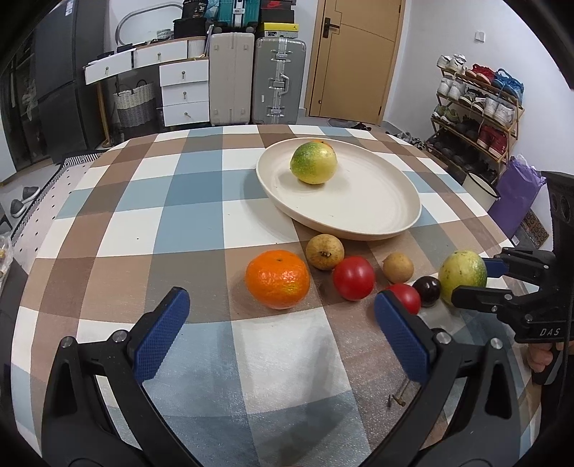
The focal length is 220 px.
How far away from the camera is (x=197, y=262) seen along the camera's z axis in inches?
7.57

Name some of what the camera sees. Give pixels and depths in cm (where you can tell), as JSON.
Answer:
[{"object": "orange", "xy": [277, 279], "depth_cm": 14.6}, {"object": "shoe rack", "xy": [477, 107]}]

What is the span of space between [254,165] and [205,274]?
0.200m

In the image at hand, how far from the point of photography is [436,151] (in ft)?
4.820

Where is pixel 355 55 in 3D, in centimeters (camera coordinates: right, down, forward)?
(79.4, -181.4, 174.1)

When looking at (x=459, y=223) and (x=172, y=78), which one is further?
(x=172, y=78)

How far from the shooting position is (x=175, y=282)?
174 millimetres

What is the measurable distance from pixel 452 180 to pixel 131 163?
677 millimetres

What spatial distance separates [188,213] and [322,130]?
0.375 metres

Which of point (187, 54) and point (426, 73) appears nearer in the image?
point (187, 54)

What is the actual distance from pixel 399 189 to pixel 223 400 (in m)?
0.334

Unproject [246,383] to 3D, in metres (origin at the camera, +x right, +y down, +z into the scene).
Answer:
(-0.024, 0.108, 0.123)

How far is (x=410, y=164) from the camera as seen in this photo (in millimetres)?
416

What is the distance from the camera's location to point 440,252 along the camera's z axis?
0.755ft

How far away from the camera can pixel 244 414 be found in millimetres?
105

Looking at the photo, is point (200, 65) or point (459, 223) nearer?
point (459, 223)

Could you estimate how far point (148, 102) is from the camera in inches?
54.90

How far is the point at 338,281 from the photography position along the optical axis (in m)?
0.171
